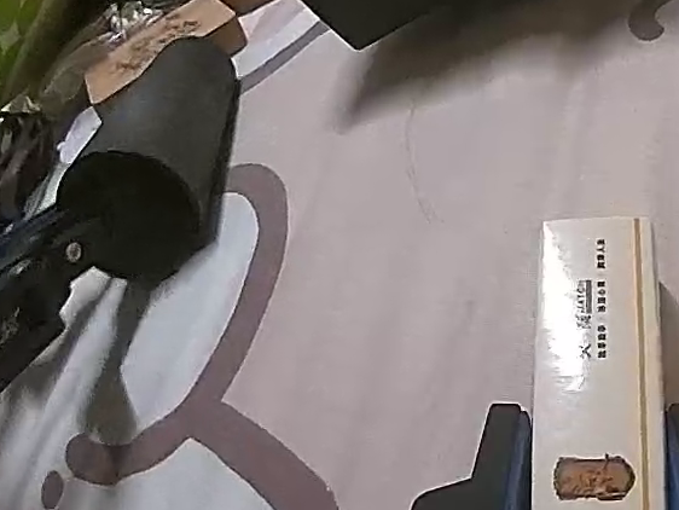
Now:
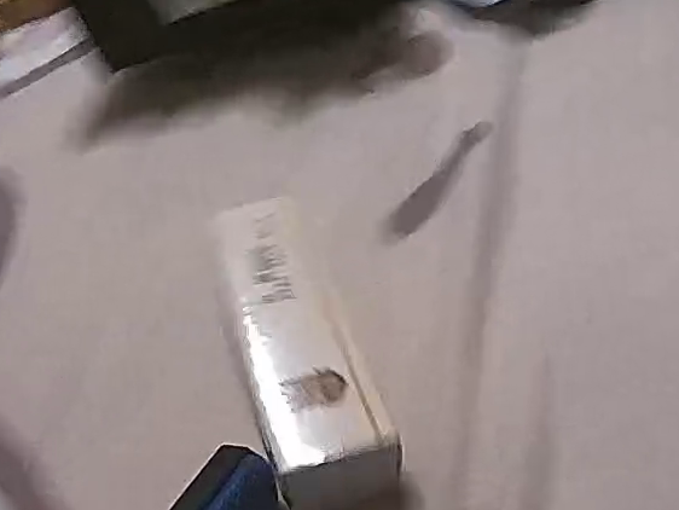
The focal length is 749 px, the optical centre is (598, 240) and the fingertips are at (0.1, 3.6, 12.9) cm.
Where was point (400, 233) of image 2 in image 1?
out of view
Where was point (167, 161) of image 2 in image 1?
[442, 131]
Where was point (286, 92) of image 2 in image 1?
[564, 36]
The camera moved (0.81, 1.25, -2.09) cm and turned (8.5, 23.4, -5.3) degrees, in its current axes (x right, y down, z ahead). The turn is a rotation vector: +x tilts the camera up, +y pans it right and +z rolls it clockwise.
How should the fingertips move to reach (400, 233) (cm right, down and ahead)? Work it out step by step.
Same point in image 1: out of view, so can't triangulate
Depth: about 15.1 cm
Right of the camera = (x - centre x) * depth / focal length = (400 - 598) * 15.1 / 749 = -4.0 cm
Down from the camera = (y - centre y) * depth / focal length = (233 - 240) * 15.1 / 749 = -0.1 cm
Offset = (right, down, depth) - fingertips = (-4.0, -0.1, 15.1) - (0.1, 3.6, 12.9) = (-4.1, -3.7, 2.2) cm
Is that point where the fingertips would close? no
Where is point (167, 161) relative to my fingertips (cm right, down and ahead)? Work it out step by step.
Same point in image 1: (442, 131)
Lens distortion: too large to triangulate
Depth: about 17.1 cm
Right of the camera: about -11.3 cm
Down from the camera: about -2.1 cm
Offset = (right, down, depth) - fingertips = (-11.3, -2.1, 17.1) - (0.1, 3.6, 12.9) = (-11.4, -5.7, 4.2) cm
Is that point where the fingertips would close? no
